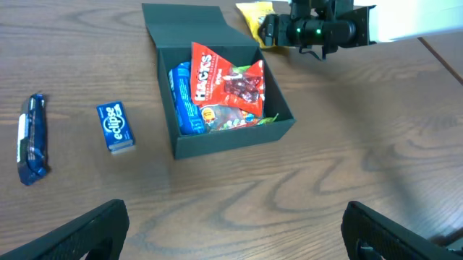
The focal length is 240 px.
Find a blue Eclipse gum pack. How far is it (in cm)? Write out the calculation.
Location: (113, 119)
Opposite edges: (107, 103), (122, 148)
Size in the image = √((122 - 107)² + (148 - 103)²) = 47 px
True size ≈ 8.0 cm
Depth = focal length · true size / size in the image = 240 · 8.0 / 47 = 40.9 cm
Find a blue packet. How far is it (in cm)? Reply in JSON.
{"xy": [31, 152], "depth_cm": 32.1}
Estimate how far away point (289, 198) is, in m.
0.41
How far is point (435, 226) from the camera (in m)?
0.46
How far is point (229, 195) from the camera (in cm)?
38.7
